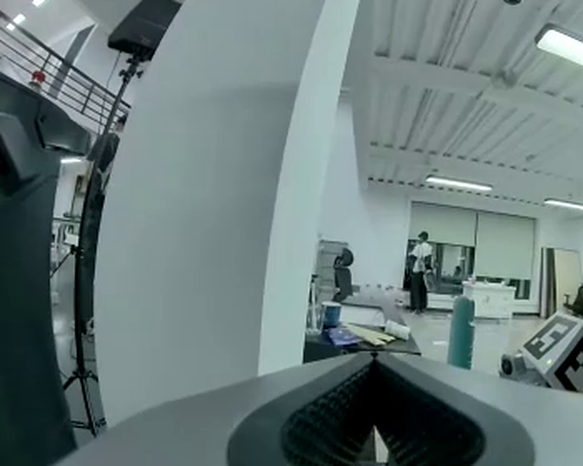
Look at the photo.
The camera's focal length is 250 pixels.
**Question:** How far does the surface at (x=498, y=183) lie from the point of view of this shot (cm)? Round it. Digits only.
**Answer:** 329

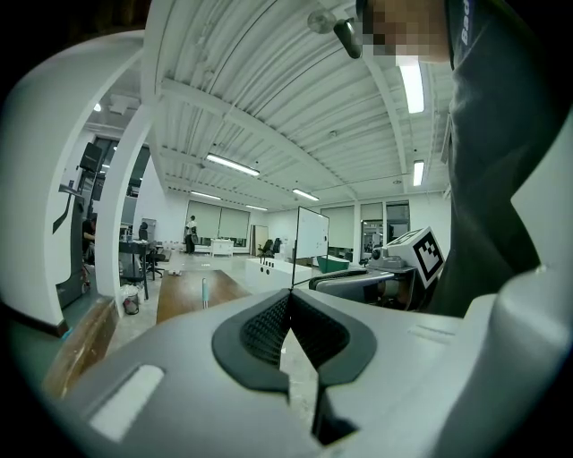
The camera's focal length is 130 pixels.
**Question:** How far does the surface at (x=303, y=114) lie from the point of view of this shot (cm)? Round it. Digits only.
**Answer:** 165

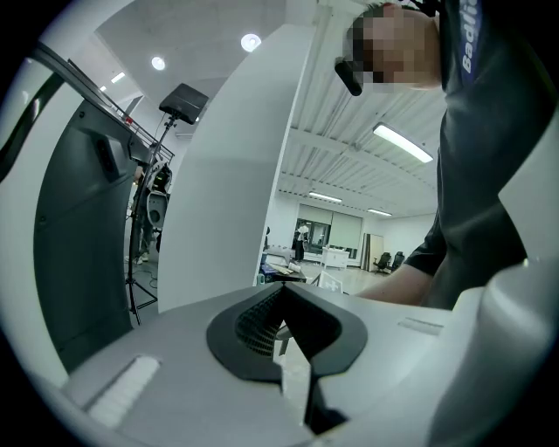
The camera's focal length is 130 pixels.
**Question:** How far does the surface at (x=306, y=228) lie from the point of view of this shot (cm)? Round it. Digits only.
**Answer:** 509

